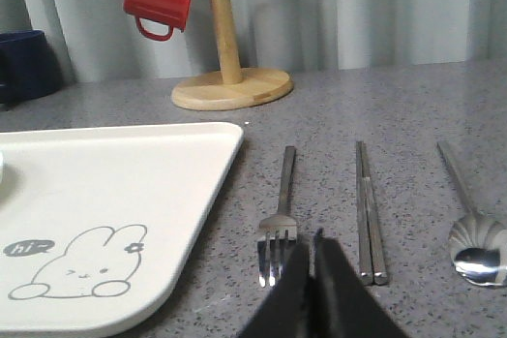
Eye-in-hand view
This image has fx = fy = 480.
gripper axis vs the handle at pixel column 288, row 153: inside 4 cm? no
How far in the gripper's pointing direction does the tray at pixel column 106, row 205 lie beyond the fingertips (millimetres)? 213 mm
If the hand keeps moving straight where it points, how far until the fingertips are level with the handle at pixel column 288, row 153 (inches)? 11.1 in
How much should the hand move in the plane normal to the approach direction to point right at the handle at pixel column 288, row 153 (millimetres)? 20 mm left and 78 mm down
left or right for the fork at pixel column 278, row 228 left
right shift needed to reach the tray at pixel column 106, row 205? no
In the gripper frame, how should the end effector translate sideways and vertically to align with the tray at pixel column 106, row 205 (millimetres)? 150 mm left and 92 mm down
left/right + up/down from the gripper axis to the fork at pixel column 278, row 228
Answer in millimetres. 21 mm left and 74 mm down
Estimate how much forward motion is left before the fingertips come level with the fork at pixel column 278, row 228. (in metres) 0.150 m
